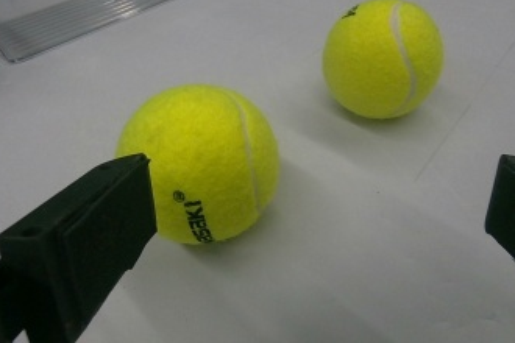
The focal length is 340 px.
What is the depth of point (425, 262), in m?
0.14
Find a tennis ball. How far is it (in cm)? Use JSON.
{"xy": [198, 128], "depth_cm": 11.4}
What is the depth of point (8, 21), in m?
0.33
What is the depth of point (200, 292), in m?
0.14
